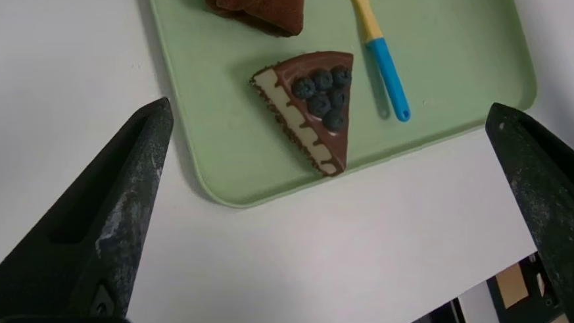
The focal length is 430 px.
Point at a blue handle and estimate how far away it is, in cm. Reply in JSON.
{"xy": [376, 46], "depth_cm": 37.1}
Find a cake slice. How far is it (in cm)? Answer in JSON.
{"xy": [303, 85], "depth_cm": 29.3}
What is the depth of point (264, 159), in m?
0.33
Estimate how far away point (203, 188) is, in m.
0.30
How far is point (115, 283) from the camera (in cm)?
8.2
